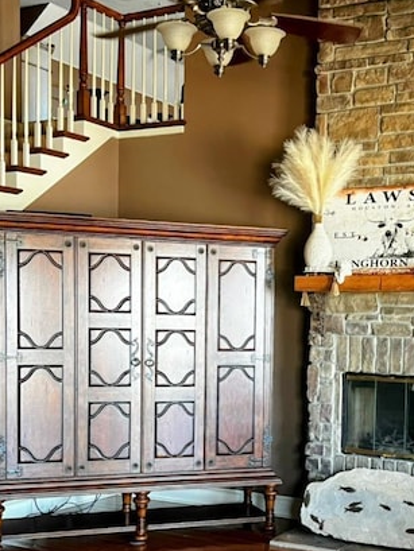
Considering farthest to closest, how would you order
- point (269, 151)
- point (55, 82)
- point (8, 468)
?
point (55, 82), point (269, 151), point (8, 468)

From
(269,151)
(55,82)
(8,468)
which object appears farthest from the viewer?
(55,82)

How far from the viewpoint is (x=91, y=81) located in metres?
7.27

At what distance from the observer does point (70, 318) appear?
513cm

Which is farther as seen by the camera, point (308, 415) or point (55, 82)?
point (55, 82)

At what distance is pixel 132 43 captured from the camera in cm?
879

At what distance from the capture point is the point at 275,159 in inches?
236

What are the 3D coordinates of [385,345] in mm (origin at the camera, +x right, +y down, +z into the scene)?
(1220, 480, 5326)

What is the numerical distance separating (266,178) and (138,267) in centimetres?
136

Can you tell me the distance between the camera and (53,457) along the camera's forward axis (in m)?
5.02

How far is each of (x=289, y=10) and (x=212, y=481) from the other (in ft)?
11.4

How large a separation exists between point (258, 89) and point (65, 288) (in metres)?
2.18

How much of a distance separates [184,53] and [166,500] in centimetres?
341

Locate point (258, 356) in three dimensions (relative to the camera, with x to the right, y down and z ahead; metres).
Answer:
(0.36, 0.56, 5.44)

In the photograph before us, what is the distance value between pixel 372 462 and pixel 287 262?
1.60 metres

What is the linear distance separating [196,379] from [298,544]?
129 cm

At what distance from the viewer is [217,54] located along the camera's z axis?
3.60 meters

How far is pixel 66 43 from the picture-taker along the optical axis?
28.1 feet

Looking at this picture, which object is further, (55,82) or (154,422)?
(55,82)

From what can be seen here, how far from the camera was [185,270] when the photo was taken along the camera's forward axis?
5361 millimetres

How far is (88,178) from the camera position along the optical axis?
6.37 meters

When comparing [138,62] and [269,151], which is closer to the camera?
[269,151]

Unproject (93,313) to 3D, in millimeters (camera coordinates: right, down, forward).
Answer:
(-727, 252, 5188)
